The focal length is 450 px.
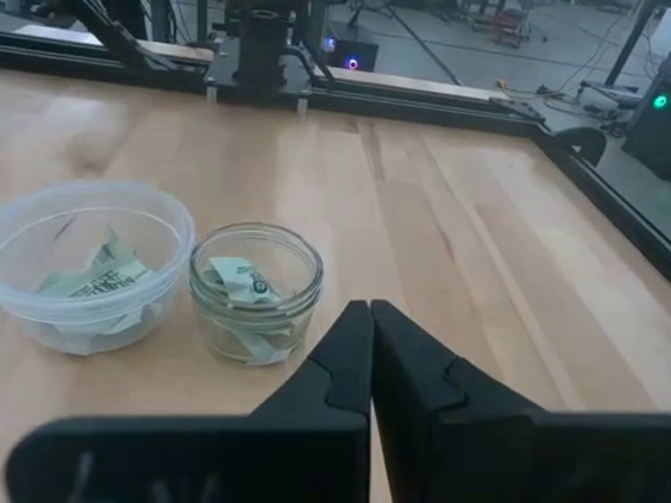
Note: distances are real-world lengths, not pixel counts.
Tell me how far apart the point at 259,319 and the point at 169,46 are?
1.799 ft

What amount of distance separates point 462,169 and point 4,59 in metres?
0.525

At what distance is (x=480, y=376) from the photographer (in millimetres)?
68

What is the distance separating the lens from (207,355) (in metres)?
0.247

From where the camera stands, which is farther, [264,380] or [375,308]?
[264,380]

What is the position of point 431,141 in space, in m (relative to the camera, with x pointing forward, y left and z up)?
(0.542, -0.114, 0.131)

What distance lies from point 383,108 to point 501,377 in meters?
0.397

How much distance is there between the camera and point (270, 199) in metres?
0.384

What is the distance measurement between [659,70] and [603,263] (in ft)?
11.827

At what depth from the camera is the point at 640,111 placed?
124.55 inches

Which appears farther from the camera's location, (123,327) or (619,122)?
(619,122)

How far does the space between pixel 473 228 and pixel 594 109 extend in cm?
383.3

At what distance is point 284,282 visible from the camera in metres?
0.250

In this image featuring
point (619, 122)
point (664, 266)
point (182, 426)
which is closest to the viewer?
point (182, 426)

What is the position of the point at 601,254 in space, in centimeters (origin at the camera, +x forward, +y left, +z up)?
(40.5, -23.6, -0.3)

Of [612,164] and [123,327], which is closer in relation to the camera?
[123,327]

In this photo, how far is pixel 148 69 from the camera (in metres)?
0.519

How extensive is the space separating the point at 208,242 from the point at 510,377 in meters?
0.194

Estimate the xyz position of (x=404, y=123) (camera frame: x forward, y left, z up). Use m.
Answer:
(0.577, -0.087, 0.162)

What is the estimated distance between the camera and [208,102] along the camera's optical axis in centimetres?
52.4

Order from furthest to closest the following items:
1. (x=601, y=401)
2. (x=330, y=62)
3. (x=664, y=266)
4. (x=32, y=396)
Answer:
(x=330, y=62) > (x=664, y=266) > (x=601, y=401) > (x=32, y=396)

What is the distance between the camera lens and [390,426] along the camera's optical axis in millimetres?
84

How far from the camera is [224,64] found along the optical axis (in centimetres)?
56.2
